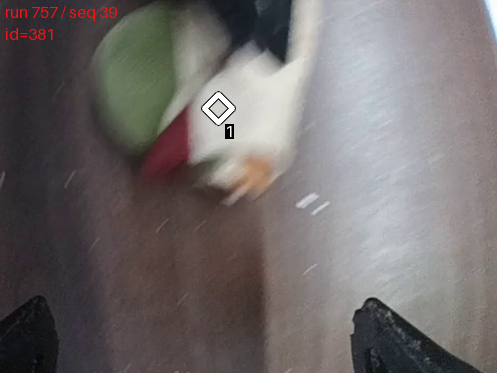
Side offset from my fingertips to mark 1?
0.5 cm to the right

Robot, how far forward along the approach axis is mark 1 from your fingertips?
5.9 cm

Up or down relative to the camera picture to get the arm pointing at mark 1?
Up

